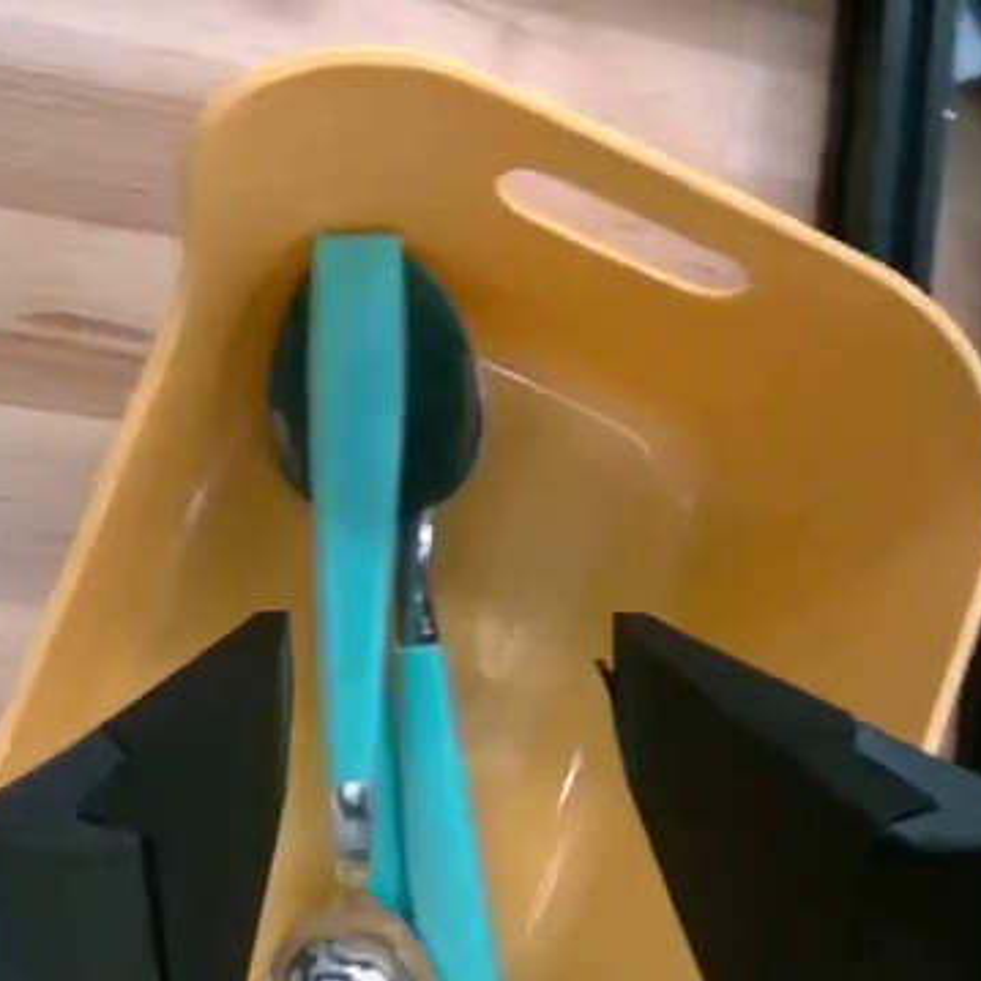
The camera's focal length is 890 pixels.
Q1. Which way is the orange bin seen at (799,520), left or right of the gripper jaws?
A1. right

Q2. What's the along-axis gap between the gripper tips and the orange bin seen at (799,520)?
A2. 75 mm

